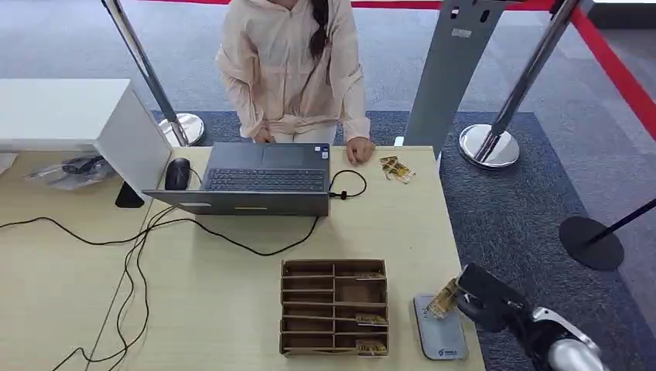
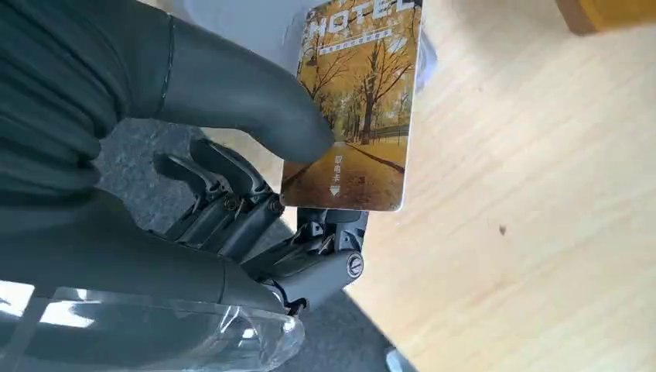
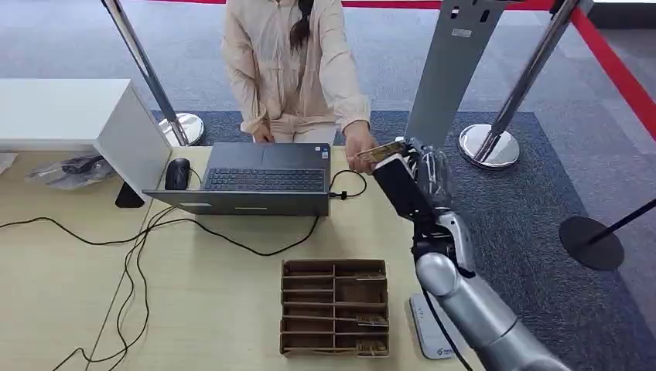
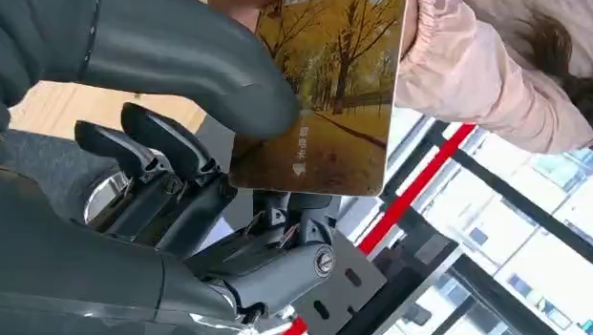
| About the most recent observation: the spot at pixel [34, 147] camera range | 126.2 cm. |
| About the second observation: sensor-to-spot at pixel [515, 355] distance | 26.1 cm. |
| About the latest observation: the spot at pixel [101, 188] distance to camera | 152.4 cm. |
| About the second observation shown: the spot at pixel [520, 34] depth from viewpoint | 19.5 cm. |
